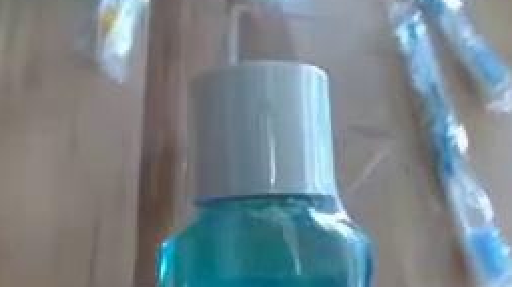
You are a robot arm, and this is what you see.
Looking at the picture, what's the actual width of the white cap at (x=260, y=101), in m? That'd be about 0.021m.
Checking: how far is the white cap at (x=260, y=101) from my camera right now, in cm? It's roughly 9.2cm from the lens.
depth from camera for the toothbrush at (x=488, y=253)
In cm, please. I'd say 31.4cm.
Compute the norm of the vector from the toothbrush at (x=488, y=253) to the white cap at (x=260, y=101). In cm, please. Somewhere around 26.0cm.
